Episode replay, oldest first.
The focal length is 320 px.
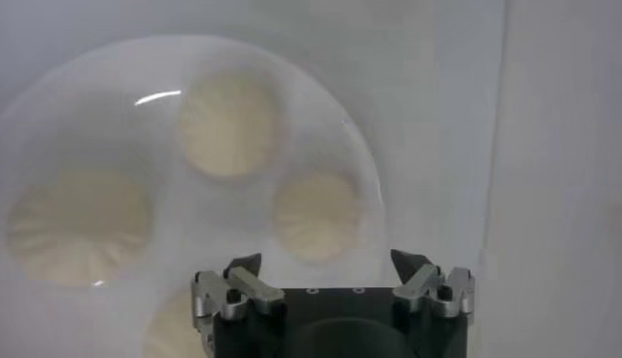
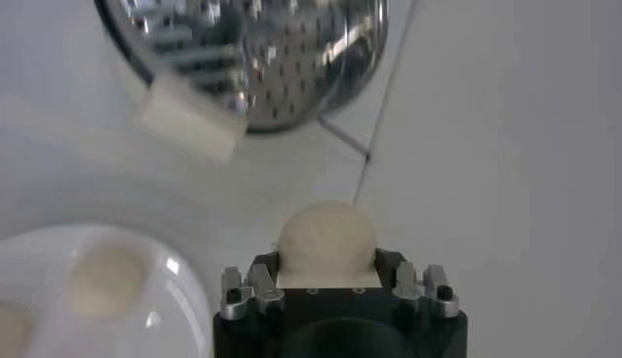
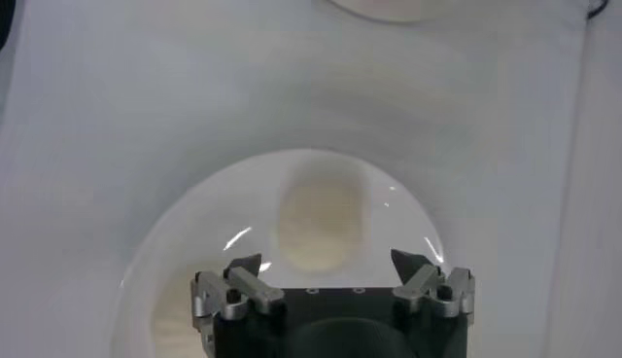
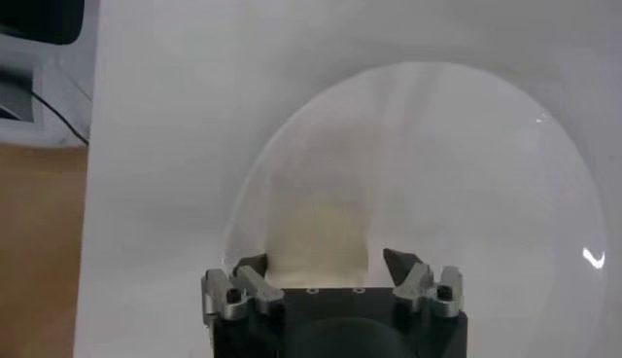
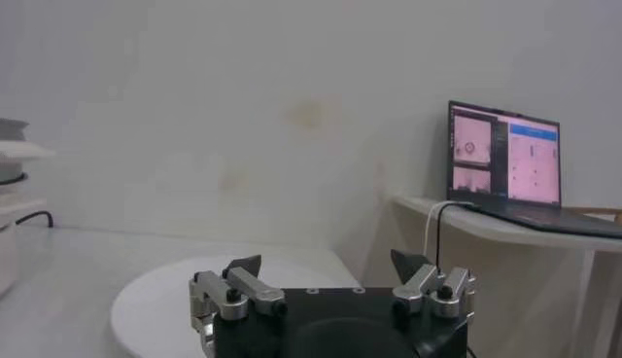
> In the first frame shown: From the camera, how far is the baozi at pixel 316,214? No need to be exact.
0.31 m
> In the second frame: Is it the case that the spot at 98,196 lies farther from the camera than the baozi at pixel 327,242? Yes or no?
yes
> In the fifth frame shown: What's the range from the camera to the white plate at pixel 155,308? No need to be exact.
0.41 m
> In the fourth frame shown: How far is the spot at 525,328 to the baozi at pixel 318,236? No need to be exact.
0.20 m
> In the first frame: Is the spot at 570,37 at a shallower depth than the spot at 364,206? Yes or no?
no
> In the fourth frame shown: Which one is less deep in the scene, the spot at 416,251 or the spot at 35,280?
the spot at 416,251
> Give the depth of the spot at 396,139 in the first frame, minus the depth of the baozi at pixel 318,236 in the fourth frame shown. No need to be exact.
0.11 m
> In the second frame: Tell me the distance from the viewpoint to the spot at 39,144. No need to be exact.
0.37 m
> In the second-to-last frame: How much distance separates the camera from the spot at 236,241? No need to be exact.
0.22 m
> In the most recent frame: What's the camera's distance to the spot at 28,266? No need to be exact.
0.49 m
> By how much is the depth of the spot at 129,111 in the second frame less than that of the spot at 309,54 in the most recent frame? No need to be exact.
0.34 m
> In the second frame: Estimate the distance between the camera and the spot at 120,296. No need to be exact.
0.40 m
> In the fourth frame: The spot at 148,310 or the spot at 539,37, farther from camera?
the spot at 539,37
